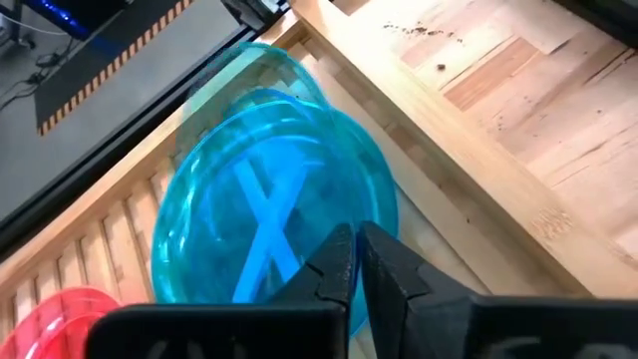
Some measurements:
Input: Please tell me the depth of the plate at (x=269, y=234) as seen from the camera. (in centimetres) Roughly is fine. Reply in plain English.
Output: In this image, the depth of the plate at (x=269, y=234) is roughly 19 centimetres.
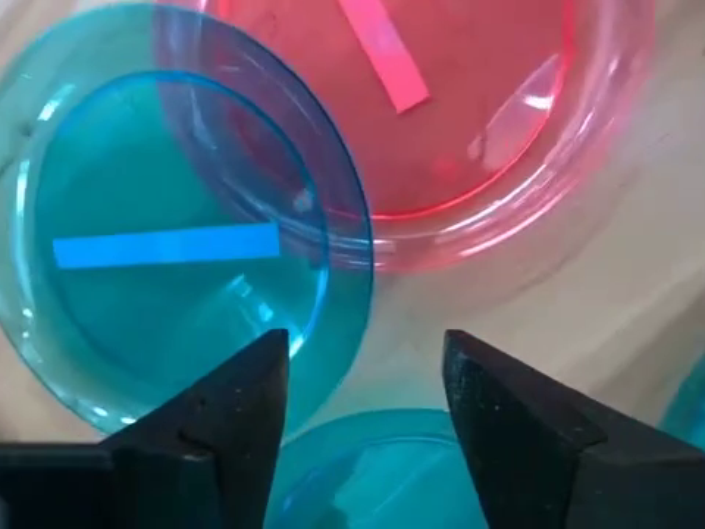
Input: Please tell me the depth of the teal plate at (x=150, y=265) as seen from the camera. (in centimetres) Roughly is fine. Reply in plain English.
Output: In this image, the depth of the teal plate at (x=150, y=265) is roughly 17 centimetres.
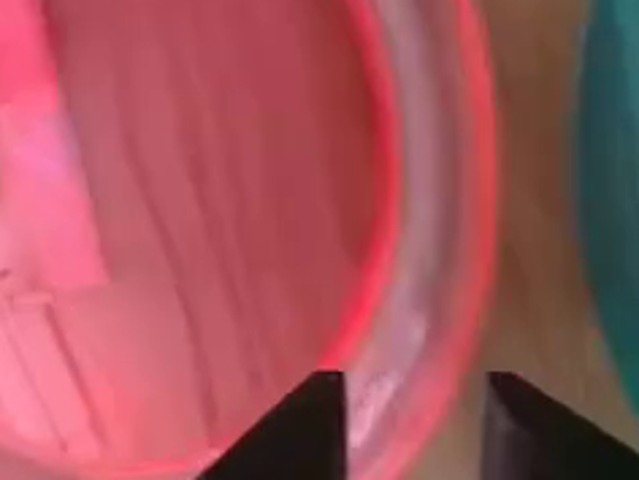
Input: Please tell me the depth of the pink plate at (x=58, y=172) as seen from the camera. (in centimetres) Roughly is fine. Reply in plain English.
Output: In this image, the depth of the pink plate at (x=58, y=172) is roughly 15 centimetres.
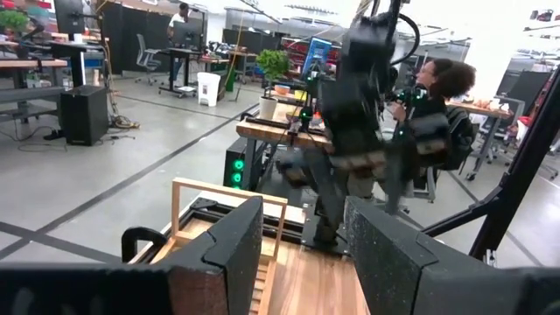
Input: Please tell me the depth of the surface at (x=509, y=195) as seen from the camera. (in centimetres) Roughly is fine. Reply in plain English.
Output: In this image, the depth of the surface at (x=509, y=195) is roughly 60 centimetres.
